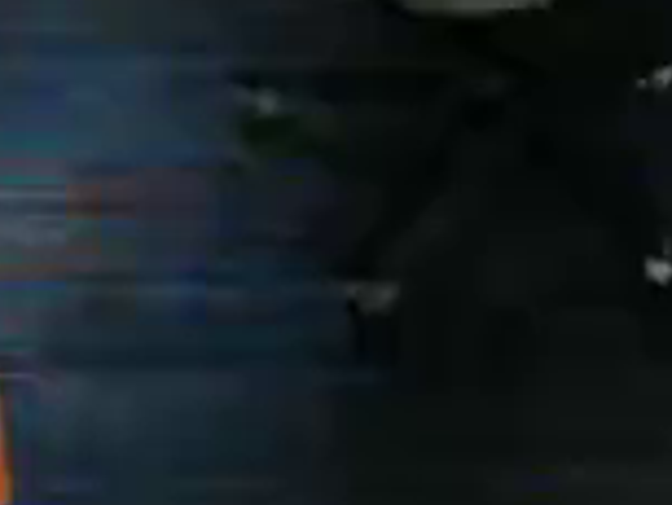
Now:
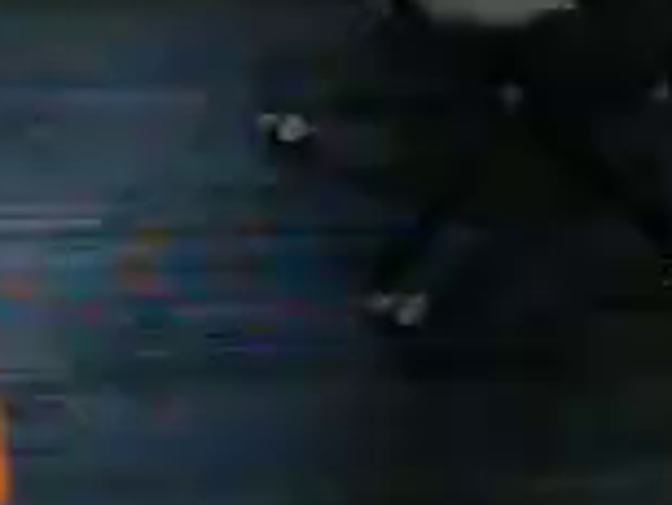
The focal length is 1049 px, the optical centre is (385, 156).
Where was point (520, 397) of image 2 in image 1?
[487, 392]
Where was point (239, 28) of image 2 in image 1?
out of view
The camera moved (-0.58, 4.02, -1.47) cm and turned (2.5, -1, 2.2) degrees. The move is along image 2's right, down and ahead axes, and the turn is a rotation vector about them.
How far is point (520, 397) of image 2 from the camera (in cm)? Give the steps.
In image 1: (487, 392)
Lens distortion: small
Corrected for the turn = (487, 392) rotated by (-2.5, 1, -2.2) degrees = (517, 437)
Disparity in y = 437 - 397 = 40 px
Pixels from centre = 437 - 156 = 281 px
Depth = (focal length * move down - pixels from centre * move ahead) / disparity = (1049 * 4.02 - 281 * (-1.47)) / 40 = (4216.98 - (-413.07)) / 40 = 4630.05 / 40 = 115.8 cm
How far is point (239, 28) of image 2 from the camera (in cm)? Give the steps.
In image 1: out of view, so can't triangulate
Estimated depth ~ 170.4 cm
